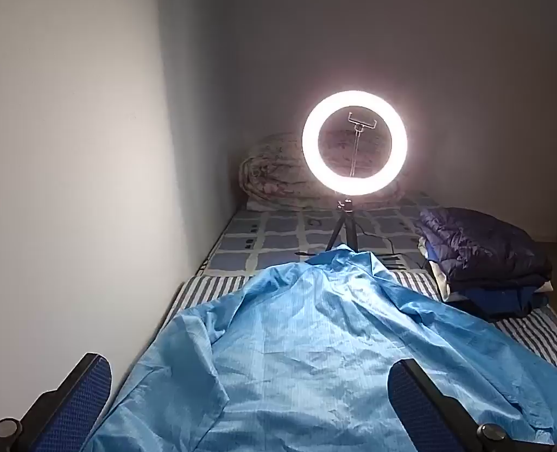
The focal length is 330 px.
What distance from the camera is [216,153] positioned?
3.896ft

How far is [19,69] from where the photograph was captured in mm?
268

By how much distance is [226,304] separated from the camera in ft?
2.36

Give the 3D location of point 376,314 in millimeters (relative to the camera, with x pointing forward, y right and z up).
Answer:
(677, 213, -185)

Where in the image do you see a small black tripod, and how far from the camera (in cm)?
(348, 218), 90.8 cm

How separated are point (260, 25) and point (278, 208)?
91.2 centimetres

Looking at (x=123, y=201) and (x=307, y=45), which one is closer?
(x=123, y=201)

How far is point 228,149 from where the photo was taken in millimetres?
1349

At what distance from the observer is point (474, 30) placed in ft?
4.32

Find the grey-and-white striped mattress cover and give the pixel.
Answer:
(549, 338)

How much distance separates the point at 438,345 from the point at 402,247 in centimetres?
54.5

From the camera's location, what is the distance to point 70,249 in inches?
15.81

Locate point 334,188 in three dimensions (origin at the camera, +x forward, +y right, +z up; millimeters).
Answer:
(844, 144, 97)

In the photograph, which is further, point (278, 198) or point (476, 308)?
point (278, 198)

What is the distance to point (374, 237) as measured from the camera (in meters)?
1.15

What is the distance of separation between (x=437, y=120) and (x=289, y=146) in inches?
31.48

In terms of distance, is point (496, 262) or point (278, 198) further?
point (278, 198)

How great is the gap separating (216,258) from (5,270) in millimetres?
789

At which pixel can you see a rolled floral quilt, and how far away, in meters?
(272, 171), 1.432 meters

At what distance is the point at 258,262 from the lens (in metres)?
1.00
